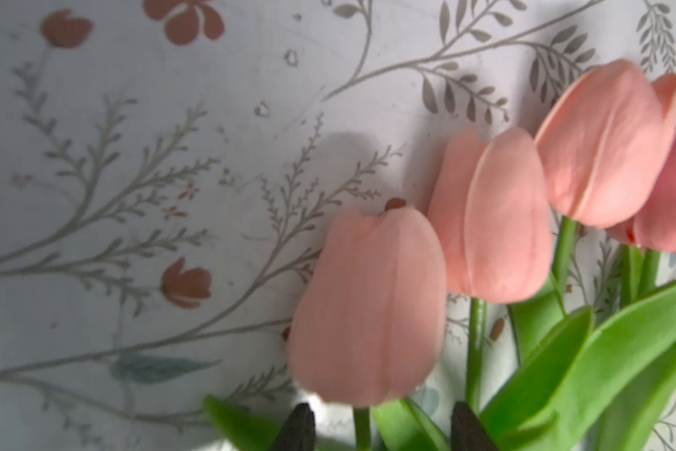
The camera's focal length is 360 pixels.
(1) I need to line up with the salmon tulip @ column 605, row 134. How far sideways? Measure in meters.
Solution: 0.06 to the right
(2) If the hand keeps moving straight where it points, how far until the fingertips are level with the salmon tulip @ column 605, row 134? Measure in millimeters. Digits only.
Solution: 28
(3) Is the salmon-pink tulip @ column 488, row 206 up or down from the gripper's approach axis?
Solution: up
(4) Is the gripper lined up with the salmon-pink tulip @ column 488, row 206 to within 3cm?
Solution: No
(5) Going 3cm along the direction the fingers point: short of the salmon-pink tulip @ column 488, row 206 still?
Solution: No
